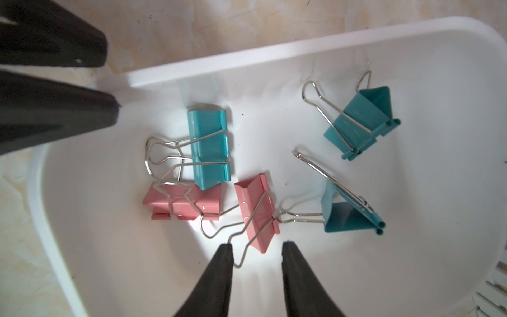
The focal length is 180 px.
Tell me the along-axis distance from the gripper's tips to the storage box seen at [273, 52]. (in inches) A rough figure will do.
1 in

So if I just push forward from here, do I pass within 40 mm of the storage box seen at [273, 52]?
no

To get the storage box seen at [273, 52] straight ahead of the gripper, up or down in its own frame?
up

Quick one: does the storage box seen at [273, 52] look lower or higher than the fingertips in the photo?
higher

